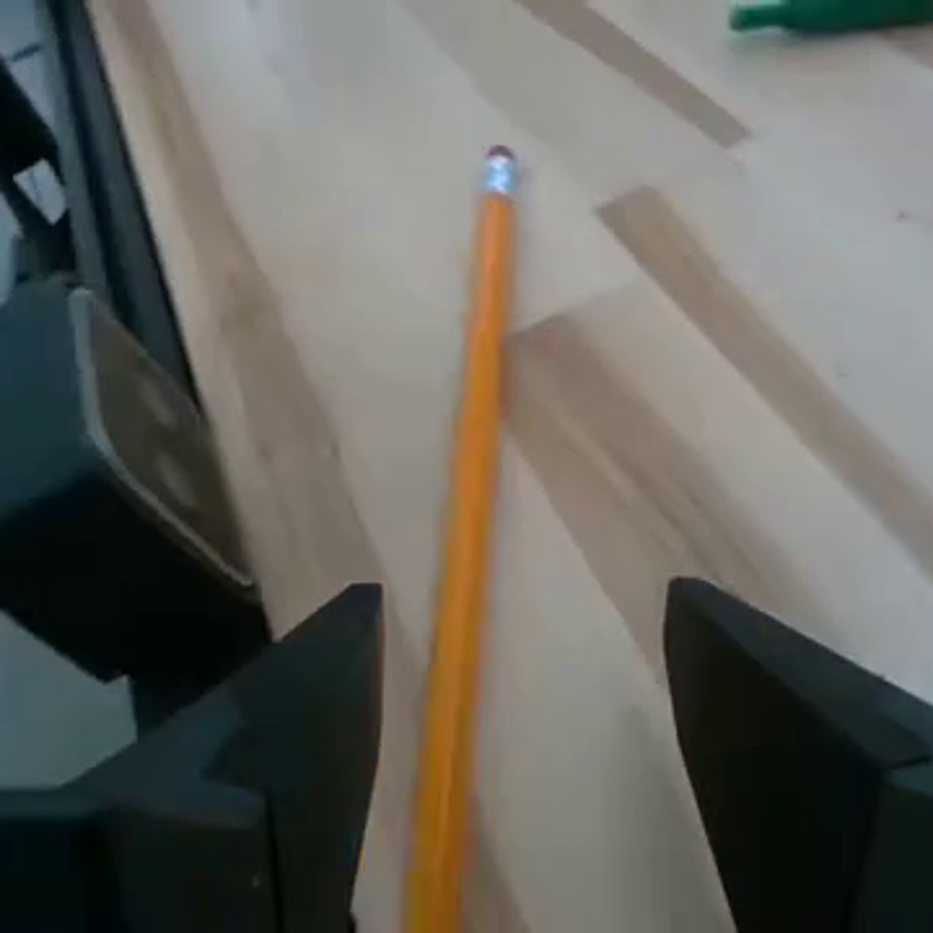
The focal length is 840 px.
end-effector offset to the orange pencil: 0.8 cm to the left, then 2.6 cm down, then 2.4 cm forward
